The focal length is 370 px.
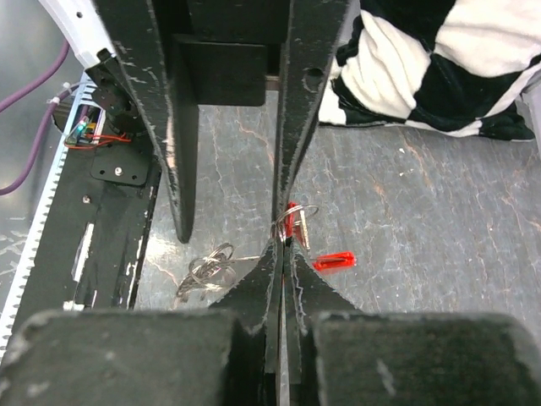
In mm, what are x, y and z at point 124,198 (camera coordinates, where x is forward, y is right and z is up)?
(485, -189, 6)

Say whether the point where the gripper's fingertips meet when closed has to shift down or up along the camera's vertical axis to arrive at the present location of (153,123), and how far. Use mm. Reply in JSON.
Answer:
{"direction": "up", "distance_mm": 50}

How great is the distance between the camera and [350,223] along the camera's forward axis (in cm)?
55.0

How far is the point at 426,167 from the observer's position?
24.51 inches

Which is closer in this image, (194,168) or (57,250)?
(194,168)

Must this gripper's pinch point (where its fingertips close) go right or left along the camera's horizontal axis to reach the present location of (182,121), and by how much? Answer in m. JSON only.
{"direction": "left", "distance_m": 0.044}

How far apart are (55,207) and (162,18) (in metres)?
0.401

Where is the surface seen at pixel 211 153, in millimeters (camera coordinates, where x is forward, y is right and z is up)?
(539, -85, 72)

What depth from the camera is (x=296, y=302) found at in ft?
0.274

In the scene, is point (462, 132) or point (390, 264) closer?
point (390, 264)

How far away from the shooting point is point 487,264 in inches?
22.95

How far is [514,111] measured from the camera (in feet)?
2.296

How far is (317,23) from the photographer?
12.7 cm

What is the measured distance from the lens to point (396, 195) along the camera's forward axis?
1.927 ft

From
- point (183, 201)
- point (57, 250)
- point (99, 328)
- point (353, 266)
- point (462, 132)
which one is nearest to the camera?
point (99, 328)

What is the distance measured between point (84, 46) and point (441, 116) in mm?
515

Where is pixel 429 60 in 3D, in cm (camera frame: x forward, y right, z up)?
(51.1, 22.9, 20.4)

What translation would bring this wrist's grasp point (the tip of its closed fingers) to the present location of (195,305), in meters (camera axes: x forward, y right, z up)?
(0.316, -0.099, -0.112)

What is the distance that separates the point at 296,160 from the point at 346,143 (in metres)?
0.460

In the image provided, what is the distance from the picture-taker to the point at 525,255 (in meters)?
0.607

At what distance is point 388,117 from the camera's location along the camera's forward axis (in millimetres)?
608

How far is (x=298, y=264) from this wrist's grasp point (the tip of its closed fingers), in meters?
0.039

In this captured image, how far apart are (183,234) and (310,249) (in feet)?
1.185

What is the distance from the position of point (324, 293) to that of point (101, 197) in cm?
45.3

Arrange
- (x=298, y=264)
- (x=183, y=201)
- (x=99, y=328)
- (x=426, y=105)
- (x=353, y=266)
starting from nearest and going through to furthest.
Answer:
(x=99, y=328), (x=298, y=264), (x=183, y=201), (x=353, y=266), (x=426, y=105)

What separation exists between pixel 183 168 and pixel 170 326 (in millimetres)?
140

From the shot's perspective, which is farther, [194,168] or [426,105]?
[426,105]
